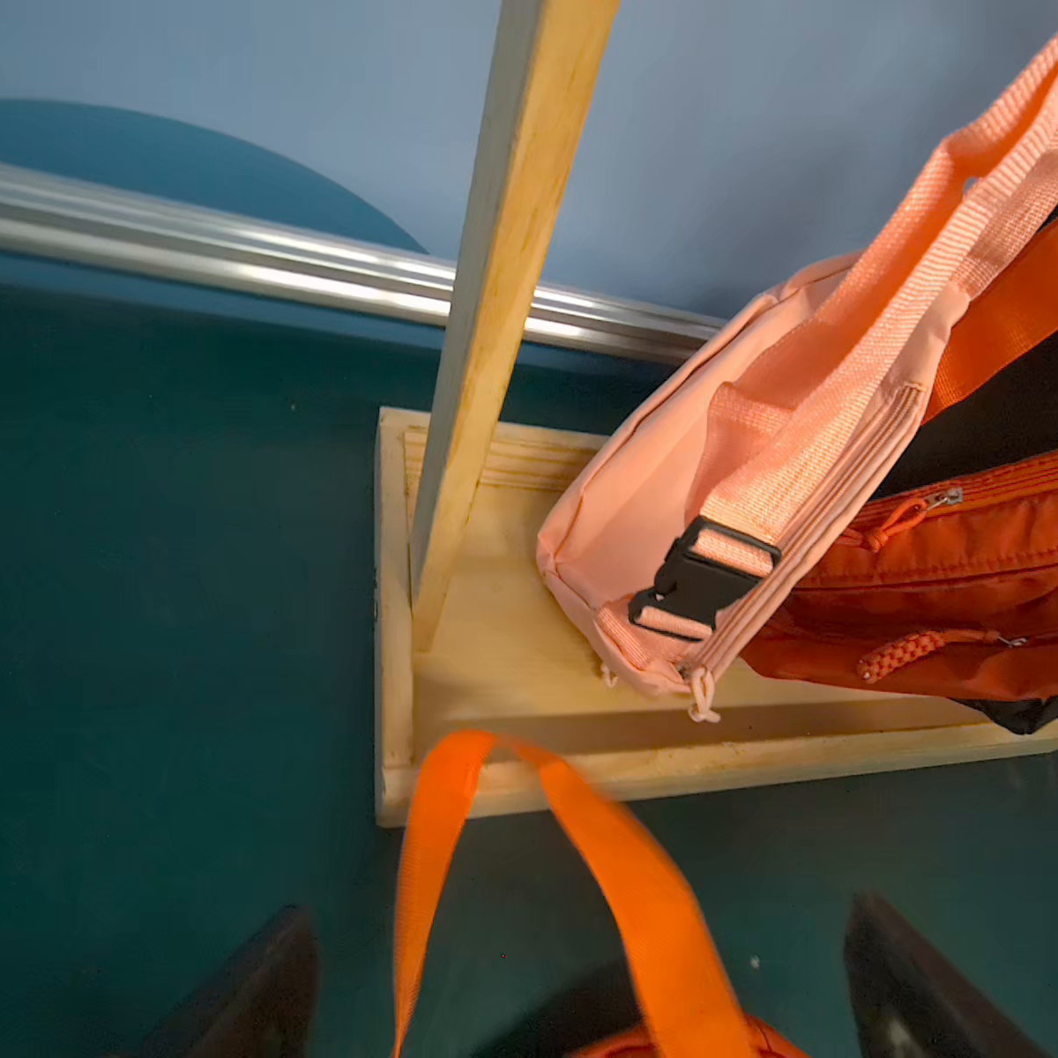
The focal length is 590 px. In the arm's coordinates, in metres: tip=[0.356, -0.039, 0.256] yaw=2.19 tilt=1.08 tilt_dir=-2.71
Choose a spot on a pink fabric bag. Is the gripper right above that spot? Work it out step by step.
Pink fabric bag: pixel (734, 475)
Going straight down, the gripper lands at: (417, 954)
Gap right in the picture ≈ 0.080 m
Gap up in the picture ≈ 0.145 m
Picture right, in the arm's axes = (cos(yaw), sin(yaw)) = (cos(2.19), sin(2.19)) = (-0.580, 0.814)
Picture up, in the arm's axes = (-sin(yaw), cos(yaw)) = (-0.814, -0.580)
Move = gap right · picture right + gap up · picture up = 0.080 · (-0.580, 0.814) + 0.145 · (-0.814, -0.580) = (-0.164, -0.019) m
New position = tip + move = (0.356, -0.039) + (-0.164, -0.019) = (0.192, -0.058) m
Distance to move = √((-0.164)² + (-0.019)²) = 0.165 m
Lined up (within 0.02 m)? 0.165 ≥ 0.02, so no
